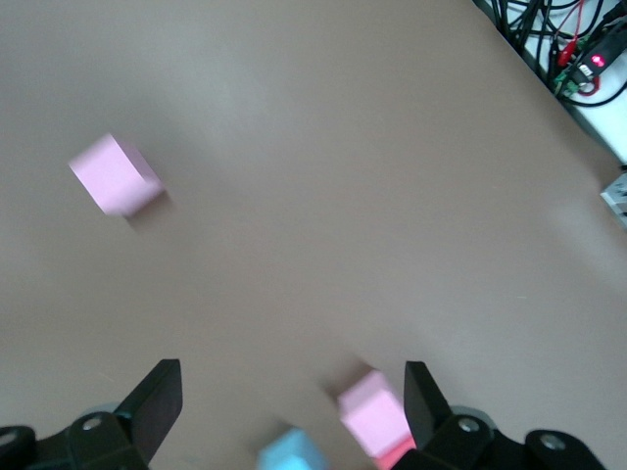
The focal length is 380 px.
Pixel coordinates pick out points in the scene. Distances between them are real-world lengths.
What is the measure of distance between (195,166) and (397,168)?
0.264 meters

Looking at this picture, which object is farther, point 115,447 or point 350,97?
point 350,97

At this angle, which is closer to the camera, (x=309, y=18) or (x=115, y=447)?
(x=115, y=447)

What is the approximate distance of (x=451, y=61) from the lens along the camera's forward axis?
494mm

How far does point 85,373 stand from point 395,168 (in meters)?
0.494

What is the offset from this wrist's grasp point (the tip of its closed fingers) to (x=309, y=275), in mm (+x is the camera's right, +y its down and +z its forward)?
(0, -14, 336)

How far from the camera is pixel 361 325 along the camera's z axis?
0.503m

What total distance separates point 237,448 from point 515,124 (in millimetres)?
569

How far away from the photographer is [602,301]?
19.78 inches

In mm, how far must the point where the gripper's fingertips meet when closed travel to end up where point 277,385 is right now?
368

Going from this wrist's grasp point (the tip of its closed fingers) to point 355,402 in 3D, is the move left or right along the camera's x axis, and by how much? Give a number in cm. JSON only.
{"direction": "right", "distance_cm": 5.9}

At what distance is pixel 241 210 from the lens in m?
0.498

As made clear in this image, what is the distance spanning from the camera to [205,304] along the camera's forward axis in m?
0.501

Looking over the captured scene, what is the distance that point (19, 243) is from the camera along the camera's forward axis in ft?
1.641

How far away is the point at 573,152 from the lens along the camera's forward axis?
49.7cm

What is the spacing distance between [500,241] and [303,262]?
26.2 cm

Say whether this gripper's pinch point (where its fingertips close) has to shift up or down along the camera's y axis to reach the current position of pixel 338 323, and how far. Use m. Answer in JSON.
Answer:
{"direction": "down", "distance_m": 0.050}

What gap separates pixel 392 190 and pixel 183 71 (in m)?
0.314

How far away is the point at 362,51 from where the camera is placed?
1.618 ft

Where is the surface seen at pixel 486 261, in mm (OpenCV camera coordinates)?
(225, 30, 500)

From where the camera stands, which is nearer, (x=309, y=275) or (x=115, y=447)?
(x=115, y=447)

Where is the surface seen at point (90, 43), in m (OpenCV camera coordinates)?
(-0.297, -0.257, 0.494)

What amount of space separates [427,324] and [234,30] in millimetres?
462

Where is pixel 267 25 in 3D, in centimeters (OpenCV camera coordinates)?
(-6.4, -27.9, 49.3)

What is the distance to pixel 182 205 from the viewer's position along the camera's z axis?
49.8 cm
